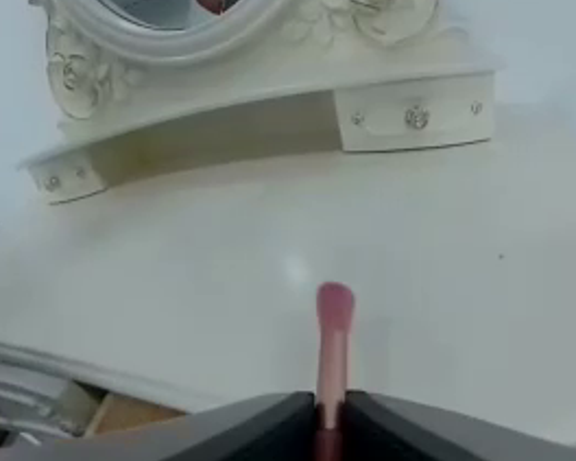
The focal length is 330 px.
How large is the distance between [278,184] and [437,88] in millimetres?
196

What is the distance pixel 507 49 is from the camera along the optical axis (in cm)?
35.0

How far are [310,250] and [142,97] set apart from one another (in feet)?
1.49

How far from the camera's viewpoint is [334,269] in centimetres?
21.6

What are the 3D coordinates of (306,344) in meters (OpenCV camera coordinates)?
(0.009, 0.062, 0.174)

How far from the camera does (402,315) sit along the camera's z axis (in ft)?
0.56

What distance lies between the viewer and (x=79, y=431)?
0.25m

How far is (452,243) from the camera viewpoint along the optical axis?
204 mm

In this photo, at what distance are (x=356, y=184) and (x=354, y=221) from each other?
2.58 inches

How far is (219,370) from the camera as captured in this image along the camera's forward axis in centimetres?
17.5

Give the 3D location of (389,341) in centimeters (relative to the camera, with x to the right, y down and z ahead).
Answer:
(5.2, 5.8, 15.9)

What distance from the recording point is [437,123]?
31.8 centimetres

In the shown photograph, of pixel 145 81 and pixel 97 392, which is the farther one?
pixel 145 81

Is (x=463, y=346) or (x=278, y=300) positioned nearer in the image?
(x=463, y=346)

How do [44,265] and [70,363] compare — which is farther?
[44,265]

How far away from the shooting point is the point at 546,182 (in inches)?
9.08

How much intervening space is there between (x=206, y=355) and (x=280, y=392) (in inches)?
2.17

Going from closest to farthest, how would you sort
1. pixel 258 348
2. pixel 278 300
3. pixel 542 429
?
pixel 542 429, pixel 258 348, pixel 278 300

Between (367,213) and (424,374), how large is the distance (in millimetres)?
150

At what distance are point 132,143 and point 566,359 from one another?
602mm

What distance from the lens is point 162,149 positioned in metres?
0.54

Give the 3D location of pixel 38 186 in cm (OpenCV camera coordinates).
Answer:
(-45.5, -8.0, 53.7)

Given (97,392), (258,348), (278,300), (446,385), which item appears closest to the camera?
(446,385)
